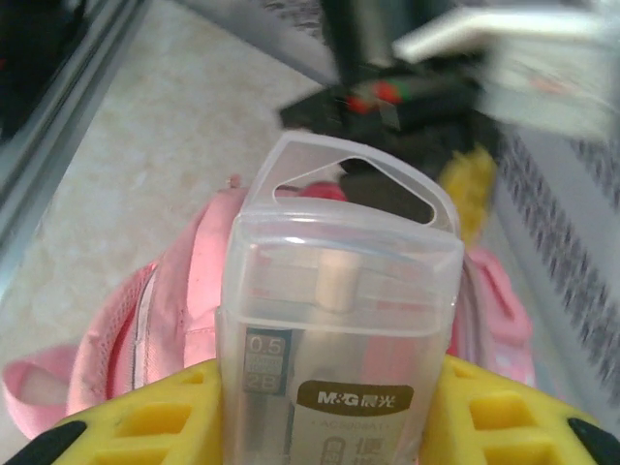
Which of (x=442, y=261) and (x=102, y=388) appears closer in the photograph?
(x=442, y=261)

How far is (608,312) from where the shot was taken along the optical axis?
566 millimetres

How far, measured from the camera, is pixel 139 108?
0.40 meters

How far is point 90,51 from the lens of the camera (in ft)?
1.34

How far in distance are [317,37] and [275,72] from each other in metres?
0.13

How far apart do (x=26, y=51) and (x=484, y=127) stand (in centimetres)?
38.9

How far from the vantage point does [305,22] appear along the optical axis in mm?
647

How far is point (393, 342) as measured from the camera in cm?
7.0

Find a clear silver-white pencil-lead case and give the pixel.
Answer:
(334, 292)

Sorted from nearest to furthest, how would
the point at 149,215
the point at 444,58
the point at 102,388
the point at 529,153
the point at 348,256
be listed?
the point at 348,256 → the point at 444,58 → the point at 102,388 → the point at 149,215 → the point at 529,153

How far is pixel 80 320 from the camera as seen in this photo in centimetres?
26.3

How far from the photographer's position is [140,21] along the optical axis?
48.7 centimetres

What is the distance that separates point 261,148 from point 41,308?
298mm

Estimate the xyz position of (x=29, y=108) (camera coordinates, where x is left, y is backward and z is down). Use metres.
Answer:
(0.246, -0.330, -0.113)

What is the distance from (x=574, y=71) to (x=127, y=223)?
1.041ft

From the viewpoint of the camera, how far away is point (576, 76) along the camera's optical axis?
0.338 feet

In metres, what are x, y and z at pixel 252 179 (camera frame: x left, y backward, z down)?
(0.066, -0.435, -0.065)

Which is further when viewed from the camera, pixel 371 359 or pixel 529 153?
pixel 529 153
